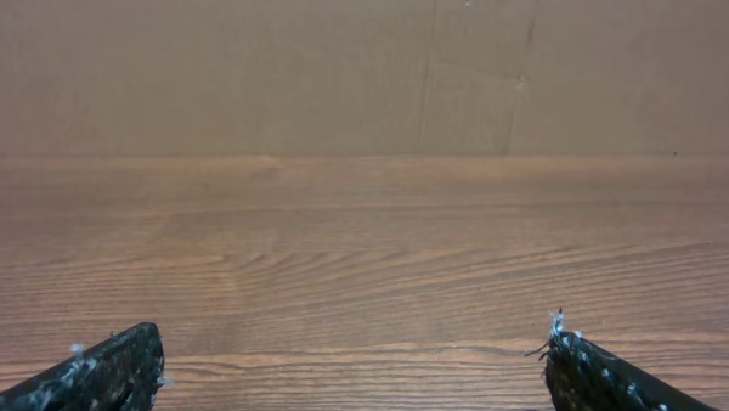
Between the brown cardboard wall @ (360, 67) and point (576, 242), which is further from where the shot was taken?
brown cardboard wall @ (360, 67)

Between point (271, 85) and point (337, 207), which is further from where the shot was taken?
point (271, 85)

Between point (210, 159) and point (595, 362), which is further from where the shot was taken?
point (210, 159)

Estimate the camera's range to point (367, 183). (Unit: centimeters)
54.0

what is distance of point (558, 35) to the camera
(Unit: centimeters)
57.1

I need the actual distance from the brown cardboard wall @ (360, 67) to point (271, 85), not the on-screen one. (Unit: centimeters)
13.0

